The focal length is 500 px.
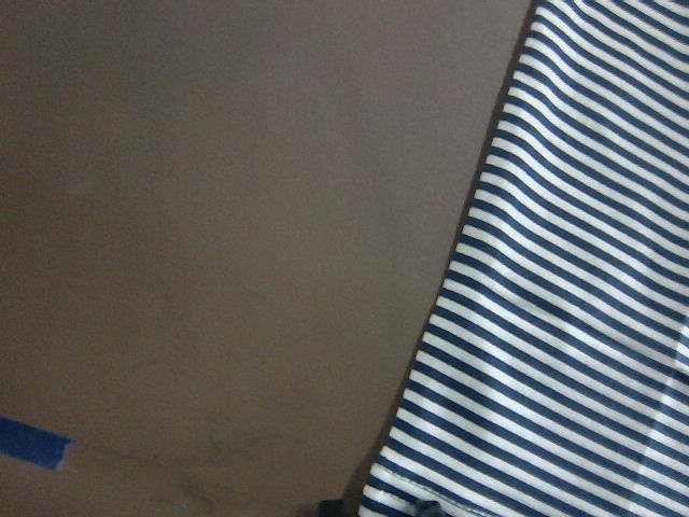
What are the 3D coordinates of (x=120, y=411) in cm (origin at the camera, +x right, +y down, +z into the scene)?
(-6.9, 4.6, 15.4)

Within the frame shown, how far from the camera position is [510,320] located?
0.551 ft

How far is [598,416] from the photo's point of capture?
0.556 ft

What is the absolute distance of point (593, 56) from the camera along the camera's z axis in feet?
0.599

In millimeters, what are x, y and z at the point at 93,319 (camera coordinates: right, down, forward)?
(-78, 18, 155)

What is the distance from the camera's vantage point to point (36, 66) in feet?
0.524

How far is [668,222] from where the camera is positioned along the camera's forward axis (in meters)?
0.180

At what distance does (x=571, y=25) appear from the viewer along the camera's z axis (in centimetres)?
18.1

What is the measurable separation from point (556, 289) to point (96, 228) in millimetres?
153

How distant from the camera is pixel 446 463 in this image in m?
0.160

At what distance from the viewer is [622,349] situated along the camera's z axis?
0.173 m

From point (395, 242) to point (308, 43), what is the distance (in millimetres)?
73

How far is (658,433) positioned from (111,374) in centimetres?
18.3

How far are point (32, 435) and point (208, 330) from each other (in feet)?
0.199

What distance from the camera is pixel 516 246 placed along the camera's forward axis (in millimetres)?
170

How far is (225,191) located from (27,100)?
0.225ft

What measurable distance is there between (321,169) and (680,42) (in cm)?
14.6

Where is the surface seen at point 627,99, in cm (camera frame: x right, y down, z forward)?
(10.3, -5.9, 18.2)
